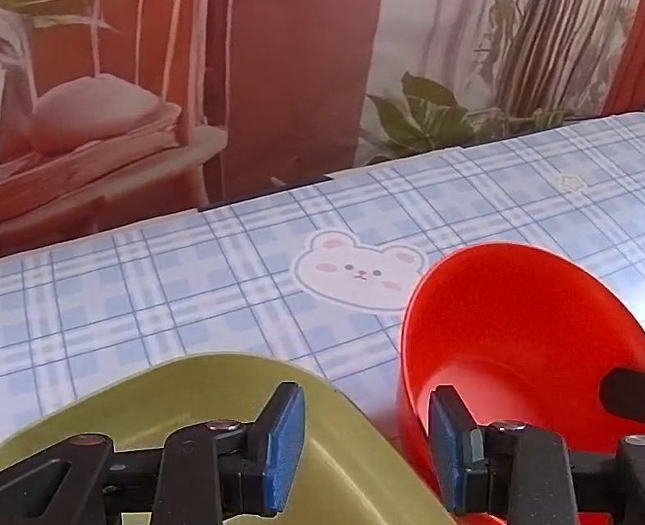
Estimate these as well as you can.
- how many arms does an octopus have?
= eight
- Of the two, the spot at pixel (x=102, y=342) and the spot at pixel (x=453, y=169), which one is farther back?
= spot at pixel (x=453, y=169)
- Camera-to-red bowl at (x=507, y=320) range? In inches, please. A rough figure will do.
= 9
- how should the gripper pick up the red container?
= grip the rim gently and keep it level
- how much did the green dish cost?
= can't tell from a photo
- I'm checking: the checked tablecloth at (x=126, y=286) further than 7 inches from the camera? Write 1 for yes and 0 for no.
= 1
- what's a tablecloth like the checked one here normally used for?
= it's used to cover a table to protect it and make it look nice.
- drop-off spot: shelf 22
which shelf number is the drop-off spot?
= shelf 22
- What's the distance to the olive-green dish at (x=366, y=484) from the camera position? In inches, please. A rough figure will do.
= 7
